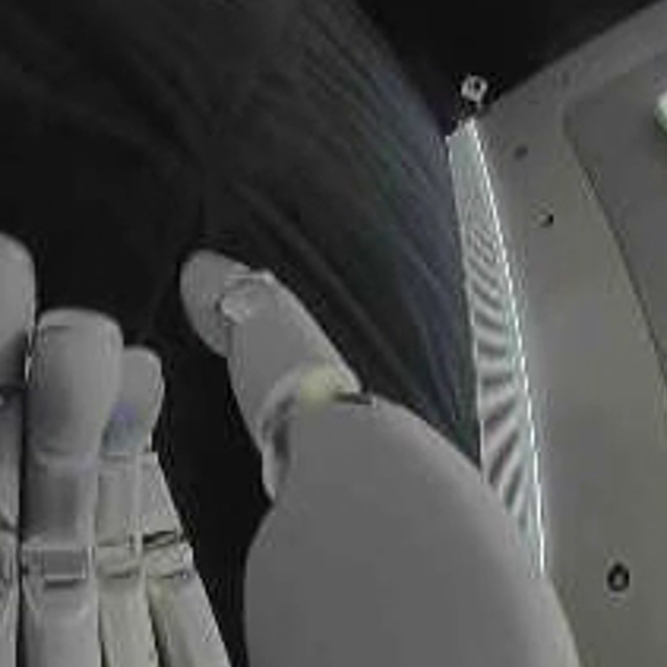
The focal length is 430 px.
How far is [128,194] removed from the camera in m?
0.74

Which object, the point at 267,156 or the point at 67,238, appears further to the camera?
the point at 267,156

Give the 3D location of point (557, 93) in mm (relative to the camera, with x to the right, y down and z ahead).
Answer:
(1418, -1230, 2456)

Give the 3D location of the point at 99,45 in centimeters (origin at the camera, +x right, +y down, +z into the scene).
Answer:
(-45.9, -52.1, 77.1)

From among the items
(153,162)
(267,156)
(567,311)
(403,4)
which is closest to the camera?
(153,162)

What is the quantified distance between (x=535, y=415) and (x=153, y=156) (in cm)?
165.5

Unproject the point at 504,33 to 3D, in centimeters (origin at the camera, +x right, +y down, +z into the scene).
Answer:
(116.6, -160.5, 260.2)

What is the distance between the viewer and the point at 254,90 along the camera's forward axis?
118.5cm

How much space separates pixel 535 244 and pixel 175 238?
1.93m

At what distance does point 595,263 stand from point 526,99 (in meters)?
1.26

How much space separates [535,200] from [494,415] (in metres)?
1.10

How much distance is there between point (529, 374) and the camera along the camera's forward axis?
6.178 feet

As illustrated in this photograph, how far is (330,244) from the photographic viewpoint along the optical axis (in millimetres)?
1255

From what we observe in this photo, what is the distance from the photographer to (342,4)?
2.14m

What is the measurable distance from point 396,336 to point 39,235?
108.8 centimetres

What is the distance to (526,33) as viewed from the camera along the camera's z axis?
2.56 metres

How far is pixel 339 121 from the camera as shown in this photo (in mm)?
1584

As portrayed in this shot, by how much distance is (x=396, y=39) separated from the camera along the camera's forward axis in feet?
9.16

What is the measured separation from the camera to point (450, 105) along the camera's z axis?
10.058 feet

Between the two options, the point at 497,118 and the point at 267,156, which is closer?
the point at 267,156

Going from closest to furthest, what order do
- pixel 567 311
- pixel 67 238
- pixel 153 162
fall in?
1. pixel 67 238
2. pixel 153 162
3. pixel 567 311

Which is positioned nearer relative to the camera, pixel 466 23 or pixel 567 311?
pixel 567 311

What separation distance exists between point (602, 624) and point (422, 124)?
89.29 inches
